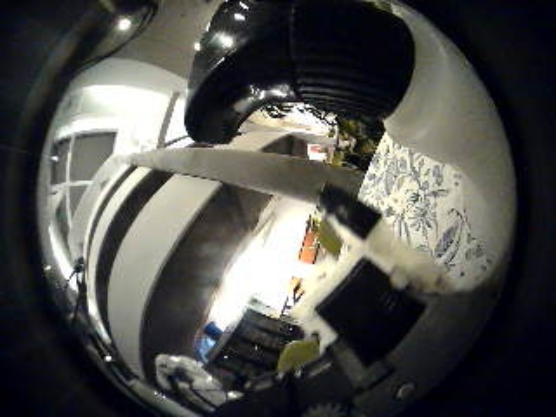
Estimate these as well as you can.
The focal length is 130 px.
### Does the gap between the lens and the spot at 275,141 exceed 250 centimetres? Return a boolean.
True

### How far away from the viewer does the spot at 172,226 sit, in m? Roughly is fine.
1.49 metres

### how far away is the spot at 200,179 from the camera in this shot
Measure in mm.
2117 millimetres

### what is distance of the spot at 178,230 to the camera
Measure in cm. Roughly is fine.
146 centimetres

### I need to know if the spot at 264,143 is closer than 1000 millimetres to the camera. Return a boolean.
False

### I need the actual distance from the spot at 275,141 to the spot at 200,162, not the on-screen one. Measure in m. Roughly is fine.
2.01 metres

